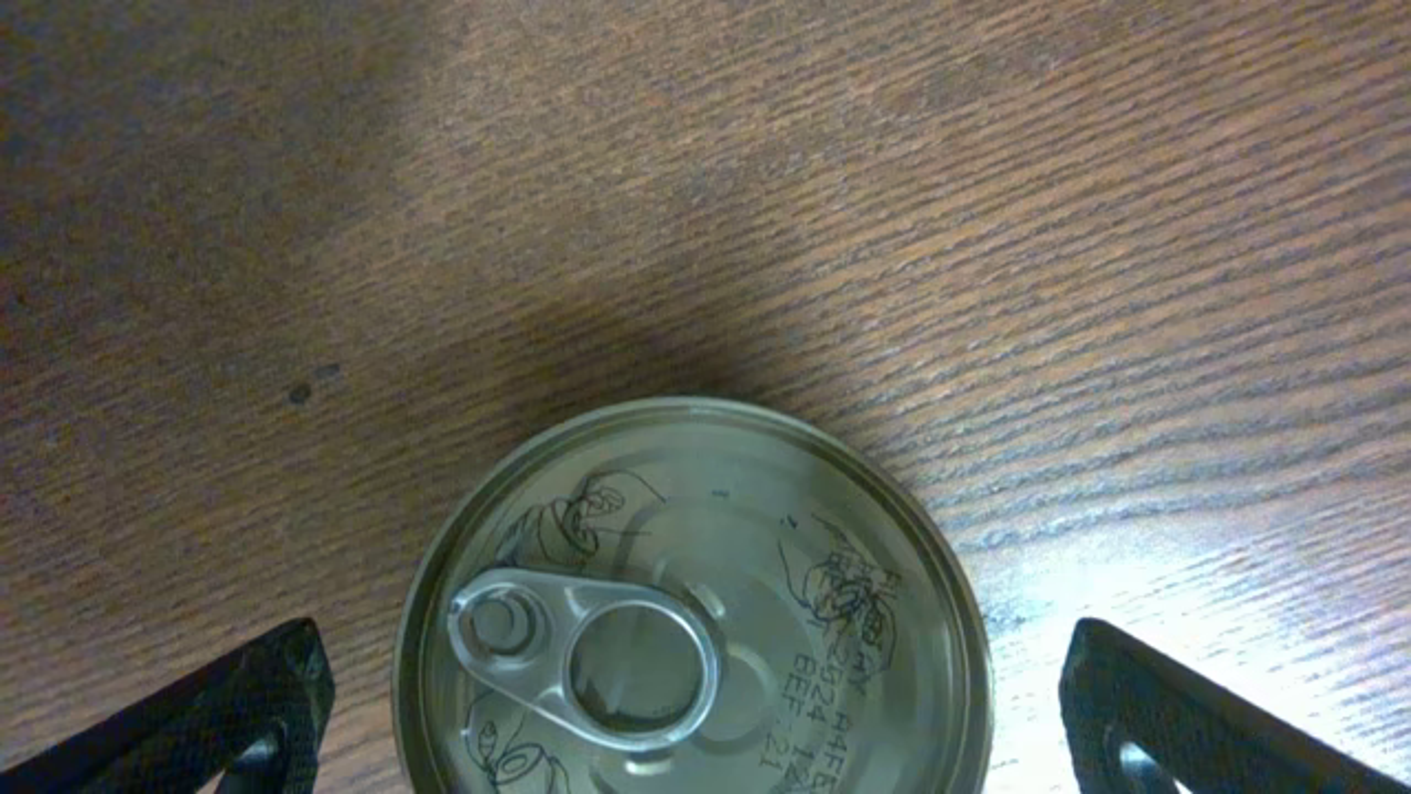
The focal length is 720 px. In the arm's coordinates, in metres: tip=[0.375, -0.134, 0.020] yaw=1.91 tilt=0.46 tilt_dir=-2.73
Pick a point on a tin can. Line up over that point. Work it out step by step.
Tin can: pixel (693, 627)
Where the gripper would land: (697, 657)
Offset right in the picture: about -0.001 m
Offset up in the picture: about 0.004 m
Picture right, in the arm's axes = (cos(yaw), sin(yaw)) = (cos(1.91), sin(1.91)) = (-0.333, 0.943)
Picture up, in the arm's axes = (-sin(yaw), cos(yaw)) = (-0.943, -0.333)
Move = offset right * picture right + offset up * picture up = -0.001 * (-0.333, 0.943) + 0.004 * (-0.943, -0.333) = (-0.003, -0.002) m
Goal = tip + move = (0.375, -0.134) + (-0.003, -0.002) = (0.372, -0.136) m
Length of the move = sqrt((-0.003)^2 + (-0.002)^2) = 0.004 m
Lined up to begin with (within 0.02 m)? 0.004 < 0.02, so yes
